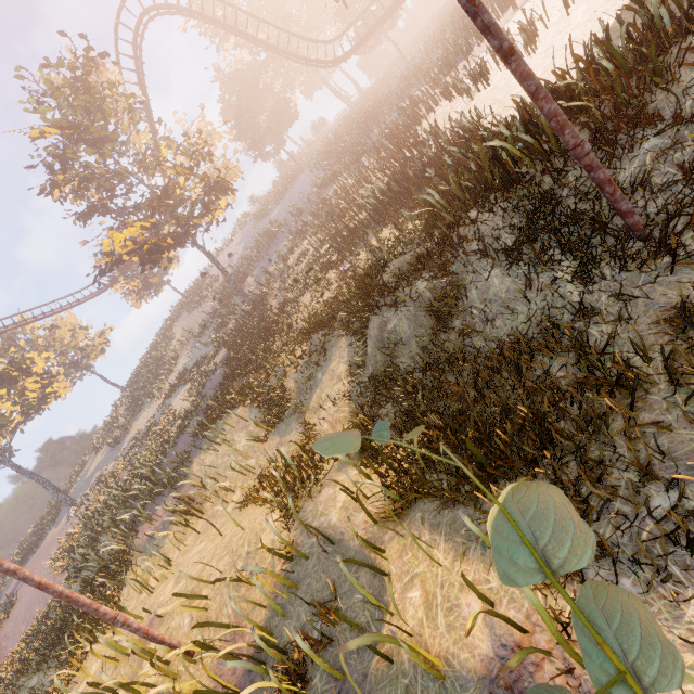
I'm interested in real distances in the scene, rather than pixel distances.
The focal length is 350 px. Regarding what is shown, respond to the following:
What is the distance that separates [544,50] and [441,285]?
39.0 ft

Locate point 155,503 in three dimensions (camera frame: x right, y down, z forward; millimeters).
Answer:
(-7662, 6272, 13891)

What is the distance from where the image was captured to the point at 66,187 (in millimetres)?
20031

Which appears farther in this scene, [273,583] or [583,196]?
[273,583]

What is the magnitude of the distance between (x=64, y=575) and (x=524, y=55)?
3371 cm

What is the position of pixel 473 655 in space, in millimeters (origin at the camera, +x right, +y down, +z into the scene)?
(1110, 2711, 3049)

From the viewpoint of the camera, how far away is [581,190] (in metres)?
5.20

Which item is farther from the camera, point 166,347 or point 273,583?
point 166,347

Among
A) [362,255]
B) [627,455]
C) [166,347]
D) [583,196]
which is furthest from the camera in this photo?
[166,347]

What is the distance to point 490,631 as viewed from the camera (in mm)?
3078

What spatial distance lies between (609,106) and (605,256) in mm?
2368

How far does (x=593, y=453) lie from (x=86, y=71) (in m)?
25.1

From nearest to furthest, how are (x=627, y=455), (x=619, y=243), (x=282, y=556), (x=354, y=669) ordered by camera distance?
(x=627, y=455), (x=354, y=669), (x=619, y=243), (x=282, y=556)

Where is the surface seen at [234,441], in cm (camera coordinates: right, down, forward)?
(-436, 368, 1347)

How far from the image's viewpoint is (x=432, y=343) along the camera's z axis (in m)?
7.04

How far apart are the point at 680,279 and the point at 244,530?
28.8 feet

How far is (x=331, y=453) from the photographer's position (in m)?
1.33

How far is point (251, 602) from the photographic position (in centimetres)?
580

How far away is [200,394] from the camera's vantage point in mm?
20281

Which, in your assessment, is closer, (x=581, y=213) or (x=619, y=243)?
(x=619, y=243)

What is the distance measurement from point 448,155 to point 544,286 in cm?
1061

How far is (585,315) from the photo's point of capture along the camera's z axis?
15.5 ft

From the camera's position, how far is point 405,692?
3.32 m
